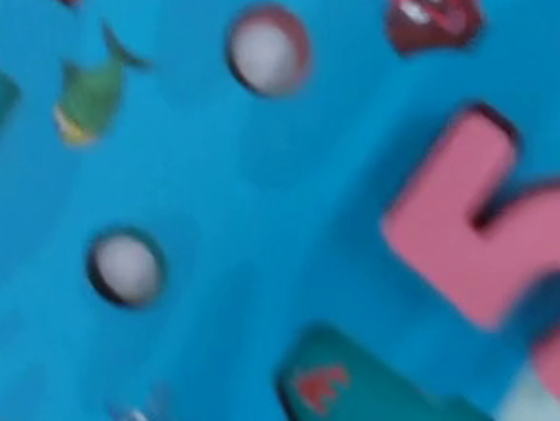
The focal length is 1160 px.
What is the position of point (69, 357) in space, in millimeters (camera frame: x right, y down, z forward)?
(-31, 22, 175)

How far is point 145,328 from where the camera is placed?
17.1cm

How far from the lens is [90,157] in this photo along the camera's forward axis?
16.9 cm

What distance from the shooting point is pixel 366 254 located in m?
0.162

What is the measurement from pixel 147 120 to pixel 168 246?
18 mm

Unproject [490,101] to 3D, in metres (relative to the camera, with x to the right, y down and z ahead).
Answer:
(0.028, -0.015, 0.155)

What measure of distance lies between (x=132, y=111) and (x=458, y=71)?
46 millimetres

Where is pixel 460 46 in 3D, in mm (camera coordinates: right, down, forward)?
(24, -22, 155)

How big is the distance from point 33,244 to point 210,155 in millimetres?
30

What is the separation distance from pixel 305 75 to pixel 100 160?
0.104ft

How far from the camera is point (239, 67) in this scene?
16.5 cm

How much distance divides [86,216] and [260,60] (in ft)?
0.110

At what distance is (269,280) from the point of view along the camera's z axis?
0.166 meters

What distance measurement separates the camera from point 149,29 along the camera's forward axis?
0.538 ft

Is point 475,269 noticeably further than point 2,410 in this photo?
No

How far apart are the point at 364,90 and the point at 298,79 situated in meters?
0.010

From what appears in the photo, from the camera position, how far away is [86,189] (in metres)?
0.169

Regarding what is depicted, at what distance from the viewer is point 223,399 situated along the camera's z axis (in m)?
0.170

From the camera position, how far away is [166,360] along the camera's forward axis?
6.75 inches
